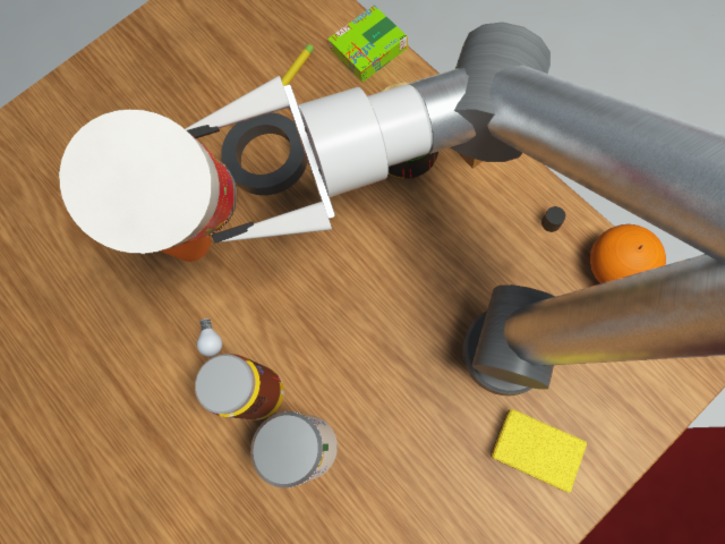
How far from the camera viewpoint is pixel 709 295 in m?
0.288

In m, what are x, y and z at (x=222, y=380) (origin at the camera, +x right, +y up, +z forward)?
(-0.141, -0.110, 0.569)

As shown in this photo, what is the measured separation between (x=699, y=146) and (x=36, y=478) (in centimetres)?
77.0

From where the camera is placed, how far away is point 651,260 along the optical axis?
0.613 m

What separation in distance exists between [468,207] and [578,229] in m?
0.145

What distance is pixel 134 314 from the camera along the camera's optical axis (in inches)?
29.11

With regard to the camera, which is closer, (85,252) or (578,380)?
(578,380)

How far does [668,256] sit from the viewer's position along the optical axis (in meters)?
1.410

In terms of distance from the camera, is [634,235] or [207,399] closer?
[207,399]

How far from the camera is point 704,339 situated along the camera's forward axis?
302 millimetres

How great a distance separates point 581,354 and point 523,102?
19.7 cm

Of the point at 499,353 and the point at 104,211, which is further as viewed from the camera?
the point at 499,353

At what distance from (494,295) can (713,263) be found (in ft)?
0.935

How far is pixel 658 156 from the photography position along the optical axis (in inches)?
11.82

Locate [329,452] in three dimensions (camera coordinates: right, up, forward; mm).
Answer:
(-36, -196, 603)

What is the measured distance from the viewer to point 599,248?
64.1 cm

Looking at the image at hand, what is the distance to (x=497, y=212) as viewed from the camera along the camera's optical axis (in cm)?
72.7

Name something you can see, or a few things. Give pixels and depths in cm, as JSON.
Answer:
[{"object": "bottle", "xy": [144, 183], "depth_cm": 30.3}, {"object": "marker", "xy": [297, 65], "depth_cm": 81.2}, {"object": "cap", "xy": [553, 219], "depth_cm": 68.7}]
